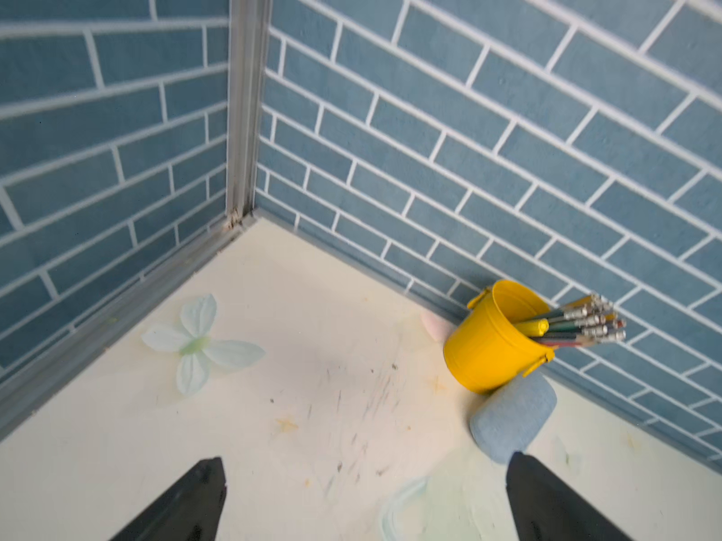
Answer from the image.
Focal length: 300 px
(1) Compute the distance between the fingertips and the tall yellow pen cup.
Solution: Straight-line range from the fingertips to the tall yellow pen cup: 31.5 centimetres.
